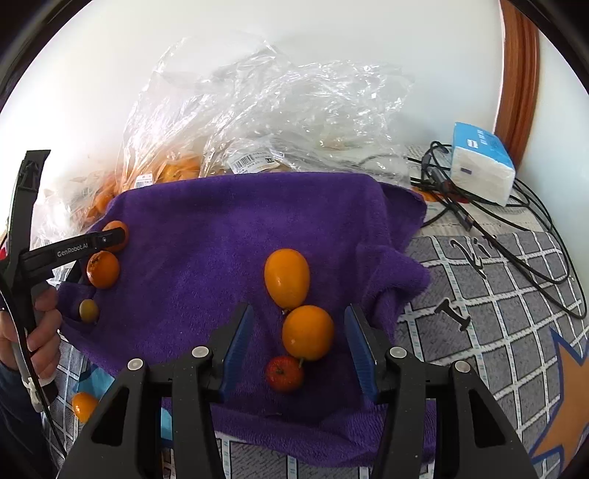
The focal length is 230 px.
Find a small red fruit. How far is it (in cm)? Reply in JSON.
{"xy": [284, 372], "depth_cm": 11.1}
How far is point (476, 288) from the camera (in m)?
0.14
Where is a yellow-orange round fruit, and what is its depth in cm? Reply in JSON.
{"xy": [309, 332], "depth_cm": 11.8}
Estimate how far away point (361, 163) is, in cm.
25.1
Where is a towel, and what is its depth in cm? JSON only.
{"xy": [228, 228], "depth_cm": 21.3}
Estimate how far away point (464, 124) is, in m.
0.25
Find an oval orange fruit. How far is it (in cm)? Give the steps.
Position in the image: (288, 277)
Endpoints: (264, 280), (310, 278)
Apparent size = sqrt((310 - 264)**2 + (280 - 278)**2) = 46 px
True size ~ 3.0 cm
Depth = focal length * true size / apparent size = 230 * 3.0 / 46 = 15.0 cm
